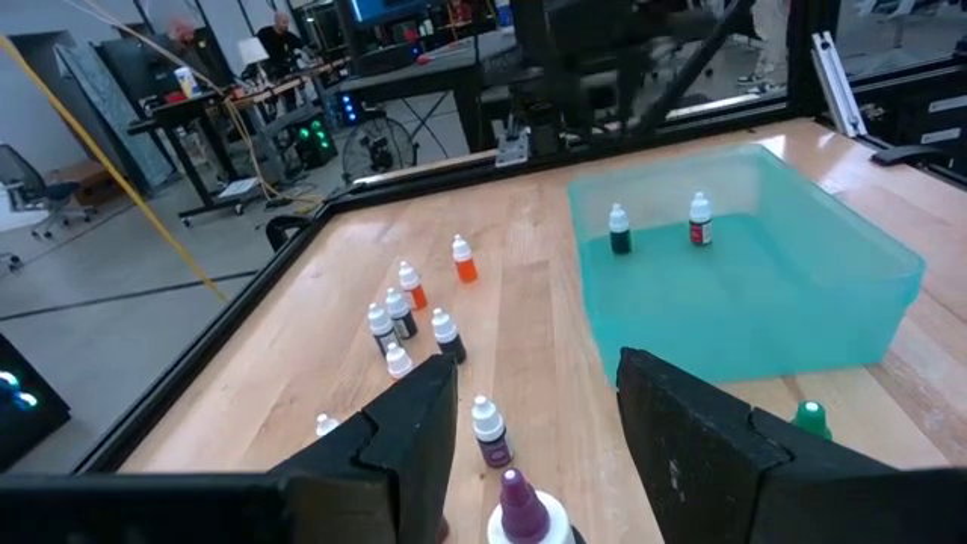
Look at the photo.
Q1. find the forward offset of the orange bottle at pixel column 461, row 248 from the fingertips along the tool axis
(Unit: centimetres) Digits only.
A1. 38.2

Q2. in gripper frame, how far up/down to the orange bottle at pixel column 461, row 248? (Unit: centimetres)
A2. 8.8 down

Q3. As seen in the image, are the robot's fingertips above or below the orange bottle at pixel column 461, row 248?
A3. below

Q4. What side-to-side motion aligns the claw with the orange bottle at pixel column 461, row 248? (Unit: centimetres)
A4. 3.8 left

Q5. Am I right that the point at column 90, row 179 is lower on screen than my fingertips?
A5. no

